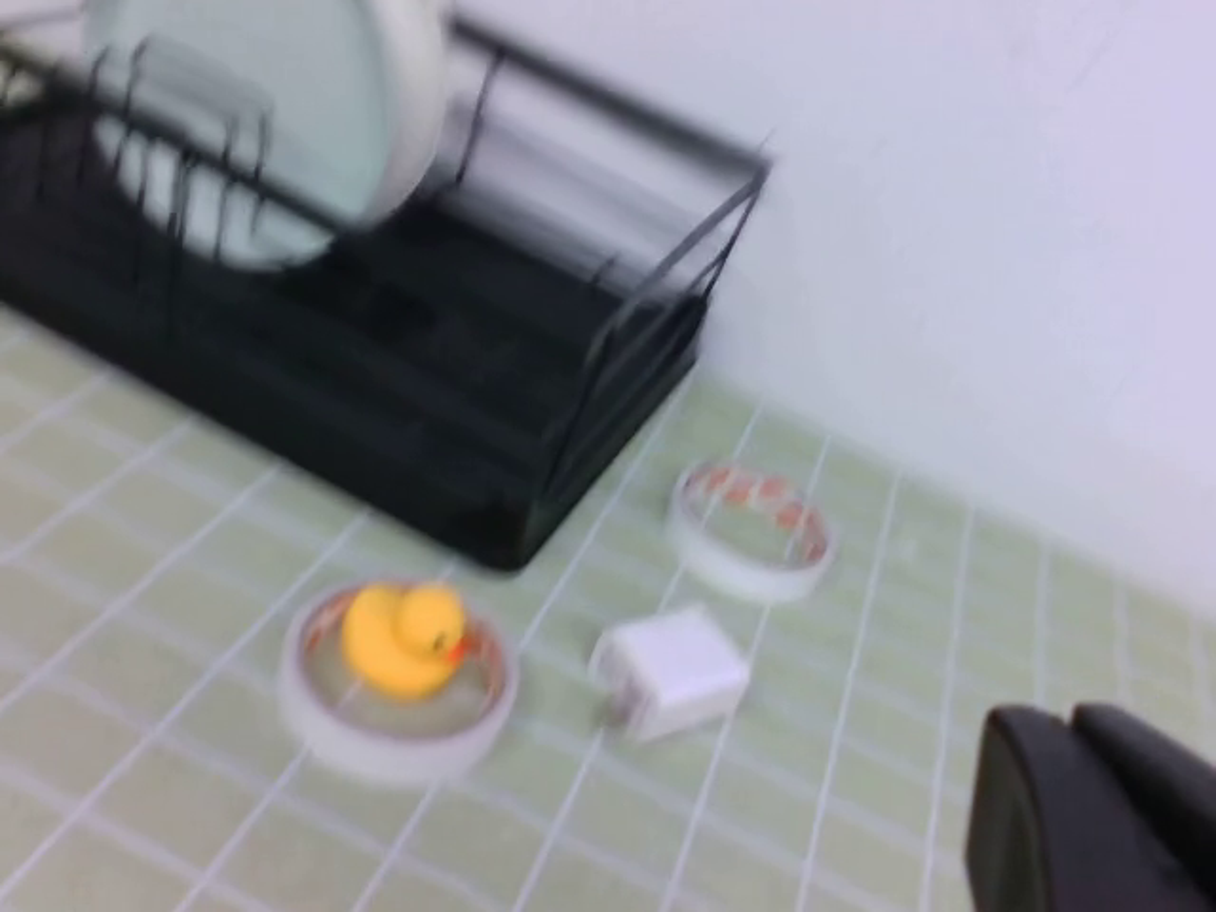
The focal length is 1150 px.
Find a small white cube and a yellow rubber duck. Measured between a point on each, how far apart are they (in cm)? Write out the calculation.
Small white cube: pixel (673, 673), depth ≈ 44.8 cm
Yellow rubber duck: pixel (403, 635), depth ≈ 41.3 cm
Gap in the image plane ≈ 10.1 cm
Depth gap = 44.8 - 41.3 = 3.5 cm
Straight-line distance = √(gap in the image plane² + depth gap²) = √(10.1² + 3.5²) = 10.7 cm
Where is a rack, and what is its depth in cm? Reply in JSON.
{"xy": [458, 365], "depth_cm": 56.8}
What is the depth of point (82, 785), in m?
0.362
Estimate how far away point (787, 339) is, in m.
0.677
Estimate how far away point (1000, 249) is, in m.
0.612
